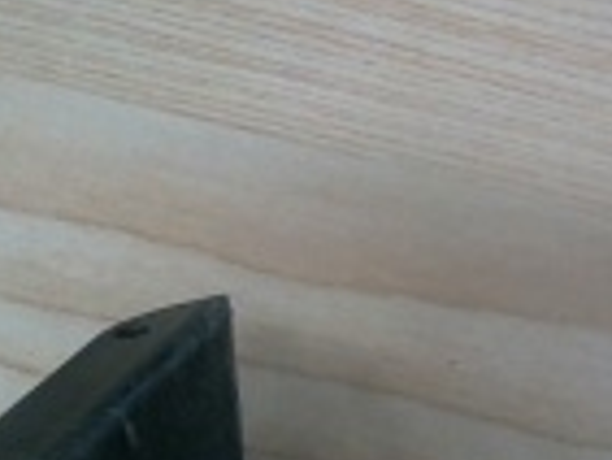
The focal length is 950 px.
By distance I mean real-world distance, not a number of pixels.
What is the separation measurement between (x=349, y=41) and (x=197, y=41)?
21mm

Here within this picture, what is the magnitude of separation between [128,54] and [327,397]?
61 mm

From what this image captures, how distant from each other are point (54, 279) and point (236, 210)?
0.023 m

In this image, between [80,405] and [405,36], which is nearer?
[80,405]

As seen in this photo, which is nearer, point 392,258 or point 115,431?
point 115,431

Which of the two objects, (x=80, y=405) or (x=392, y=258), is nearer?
(x=80, y=405)

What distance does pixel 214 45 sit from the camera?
141 mm

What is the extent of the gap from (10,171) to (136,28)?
27 mm

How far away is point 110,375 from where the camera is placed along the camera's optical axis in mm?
77

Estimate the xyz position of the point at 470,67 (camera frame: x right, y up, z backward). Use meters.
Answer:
(0.023, 0.022, -0.130)

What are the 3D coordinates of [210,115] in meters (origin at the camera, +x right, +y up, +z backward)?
(-0.012, 0.015, -0.134)

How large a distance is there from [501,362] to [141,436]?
0.047 metres

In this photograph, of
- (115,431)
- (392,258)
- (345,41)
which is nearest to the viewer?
(115,431)

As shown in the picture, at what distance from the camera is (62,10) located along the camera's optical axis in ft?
0.491

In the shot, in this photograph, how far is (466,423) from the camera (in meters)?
0.104

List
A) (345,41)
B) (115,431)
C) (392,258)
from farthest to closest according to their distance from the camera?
1. (345,41)
2. (392,258)
3. (115,431)

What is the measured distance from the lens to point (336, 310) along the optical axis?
115 millimetres

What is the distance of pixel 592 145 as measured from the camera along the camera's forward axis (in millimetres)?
120

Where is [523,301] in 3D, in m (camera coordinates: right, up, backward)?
(0.026, -0.008, -0.110)

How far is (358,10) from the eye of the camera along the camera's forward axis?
0.457 feet

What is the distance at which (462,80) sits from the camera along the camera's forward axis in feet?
0.424

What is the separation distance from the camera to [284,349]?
0.113m
